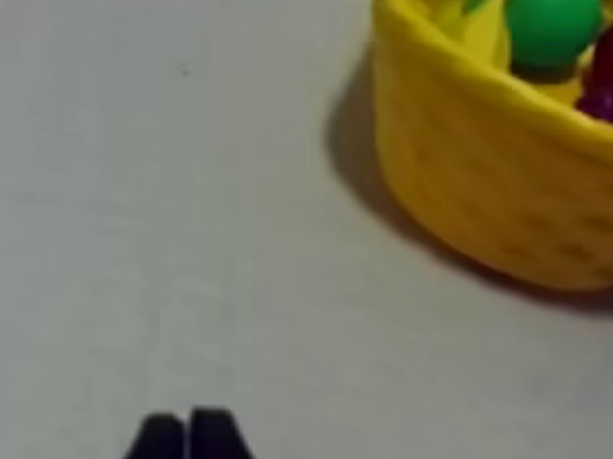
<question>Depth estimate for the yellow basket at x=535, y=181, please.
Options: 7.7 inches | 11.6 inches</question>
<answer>11.6 inches</answer>
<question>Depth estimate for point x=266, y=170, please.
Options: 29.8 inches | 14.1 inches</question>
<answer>14.1 inches</answer>
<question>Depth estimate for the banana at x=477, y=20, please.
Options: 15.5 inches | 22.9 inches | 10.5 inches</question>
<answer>15.5 inches</answer>
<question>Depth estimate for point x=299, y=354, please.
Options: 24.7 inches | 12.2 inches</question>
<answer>12.2 inches</answer>
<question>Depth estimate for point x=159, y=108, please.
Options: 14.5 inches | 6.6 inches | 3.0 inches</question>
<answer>14.5 inches</answer>
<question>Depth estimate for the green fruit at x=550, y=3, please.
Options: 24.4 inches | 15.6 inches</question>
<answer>15.6 inches</answer>
